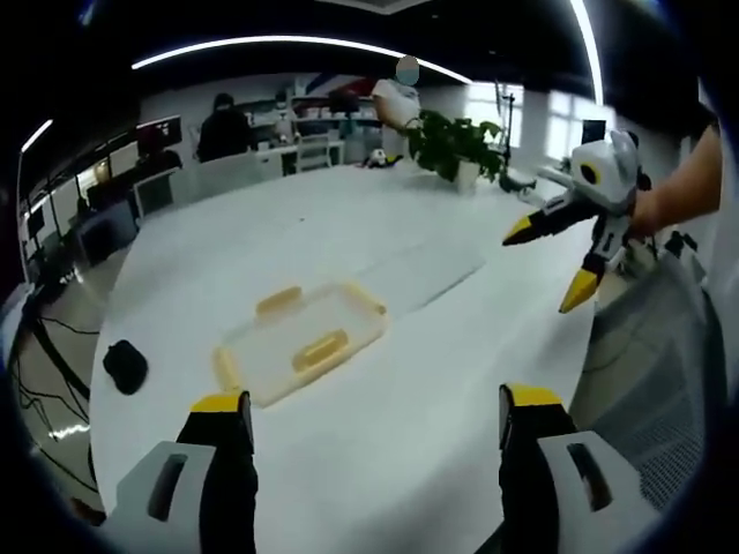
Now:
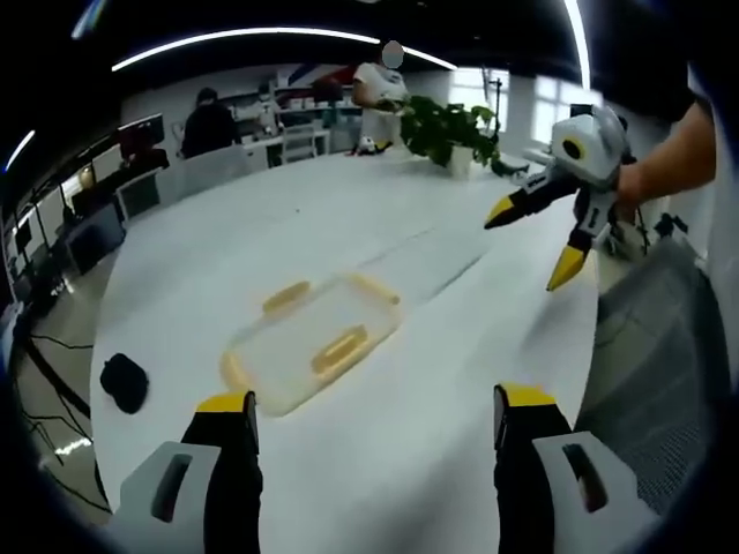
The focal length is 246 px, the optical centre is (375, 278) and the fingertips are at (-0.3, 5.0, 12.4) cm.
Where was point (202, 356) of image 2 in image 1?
[198, 349]
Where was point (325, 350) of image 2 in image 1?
[305, 350]
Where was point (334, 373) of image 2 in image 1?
[315, 372]
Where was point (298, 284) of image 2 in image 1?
[290, 289]
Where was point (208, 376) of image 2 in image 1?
[201, 366]
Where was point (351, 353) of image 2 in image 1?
[332, 355]
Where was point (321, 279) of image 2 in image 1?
[316, 285]
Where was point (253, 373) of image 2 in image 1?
[242, 369]
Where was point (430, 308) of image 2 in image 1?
[416, 318]
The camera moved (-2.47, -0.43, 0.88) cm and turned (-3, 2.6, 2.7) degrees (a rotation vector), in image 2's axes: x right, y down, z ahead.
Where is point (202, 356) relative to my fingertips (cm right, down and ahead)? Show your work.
Match in image 1: (198, 349)
Lens distortion: too large to triangulate
Depth by eye ~ 21.2 cm
Right of the camera ~ -19.1 cm
Down from the camera ~ 8.6 cm
From the fingertips = (right, down, depth) - fingertips = (-19.1, 8.6, 21.2) - (-0.3, 5.0, 12.4) = (-18.8, 3.6, 8.8) cm
Between the fingers? no
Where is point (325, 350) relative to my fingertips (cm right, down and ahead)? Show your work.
Match in image 1: (305, 350)
Lens distortion: small
Corrected for the turn = (305, 350) rotated by (3, -2.6, -2.7) degrees = (297, 341)
Disparity in x = 297 - 325 = -28 px
Pixels from centre = 297 - 375 = -78 px
Depth = (focal length * move right - pixels from centre * move ahead) / disparity = (246 * (-2.47) - (-78) * 0.88) / (-28) = (-607.62 - (-68.64)) / (-28) = -538.98 / (-28) = 19.2 cm
Right of the camera ~ -4.1 cm
Down from the camera ~ 5.9 cm
From the fingertips = (right, down, depth) - fingertips = (-4.1, 5.9, 19.2) - (-0.3, 5.0, 12.4) = (-3.8, 0.9, 6.8) cm
Between the fingers? no
